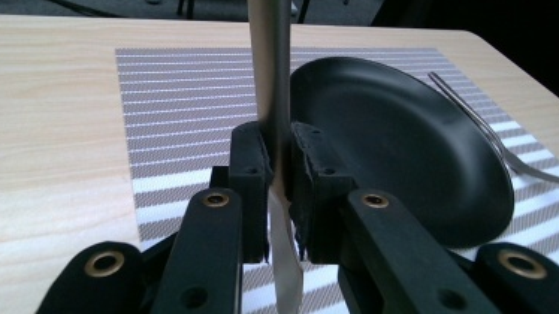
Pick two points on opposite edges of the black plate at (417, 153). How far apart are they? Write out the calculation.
True span ~ 21.2 cm
Edges: (298, 68), (510, 217)
Apparent span = sqrt((510 - 298)**2 + (217 - 68)**2) = 259 px
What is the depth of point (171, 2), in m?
1.637
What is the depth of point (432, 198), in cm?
26.9
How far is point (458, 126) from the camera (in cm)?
32.1
